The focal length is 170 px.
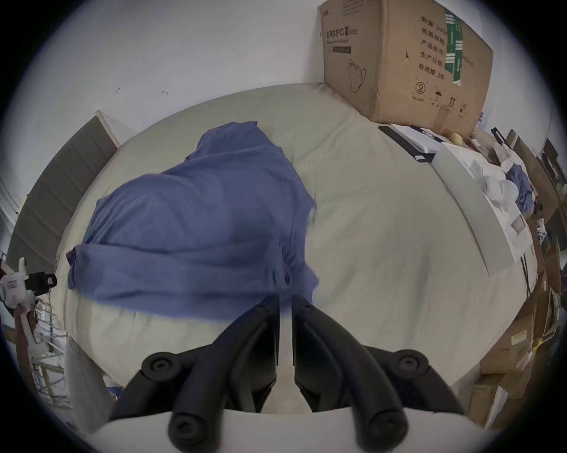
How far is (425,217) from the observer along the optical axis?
0.202 meters

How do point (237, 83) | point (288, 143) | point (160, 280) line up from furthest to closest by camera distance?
1. point (237, 83)
2. point (288, 143)
3. point (160, 280)

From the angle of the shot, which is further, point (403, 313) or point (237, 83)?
point (237, 83)

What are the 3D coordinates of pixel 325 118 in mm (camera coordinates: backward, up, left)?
(-386, 295, -115)

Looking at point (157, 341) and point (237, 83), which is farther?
point (237, 83)

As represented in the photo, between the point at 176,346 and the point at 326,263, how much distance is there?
0.213 meters

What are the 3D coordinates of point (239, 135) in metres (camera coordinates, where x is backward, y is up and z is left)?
(-0.313, 0.193, 0.092)

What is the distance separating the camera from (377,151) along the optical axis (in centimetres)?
29.0

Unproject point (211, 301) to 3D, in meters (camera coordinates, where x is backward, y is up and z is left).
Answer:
(-0.159, -0.081, 0.078)

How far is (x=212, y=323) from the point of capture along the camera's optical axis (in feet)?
0.526

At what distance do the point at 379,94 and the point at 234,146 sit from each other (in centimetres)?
40.7

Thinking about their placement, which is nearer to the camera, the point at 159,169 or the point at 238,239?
the point at 238,239

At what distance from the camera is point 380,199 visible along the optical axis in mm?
227

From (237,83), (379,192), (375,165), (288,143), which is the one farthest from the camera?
(237,83)

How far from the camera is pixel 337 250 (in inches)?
7.61

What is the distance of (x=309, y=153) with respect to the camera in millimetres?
297

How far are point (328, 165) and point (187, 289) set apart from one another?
0.281 m

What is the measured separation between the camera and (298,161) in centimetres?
28.6

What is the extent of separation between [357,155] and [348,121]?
17.5 centimetres

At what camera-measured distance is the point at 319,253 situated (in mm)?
194

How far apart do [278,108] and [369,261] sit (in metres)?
0.518

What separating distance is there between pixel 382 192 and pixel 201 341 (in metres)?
0.322

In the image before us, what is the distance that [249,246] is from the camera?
0.633ft
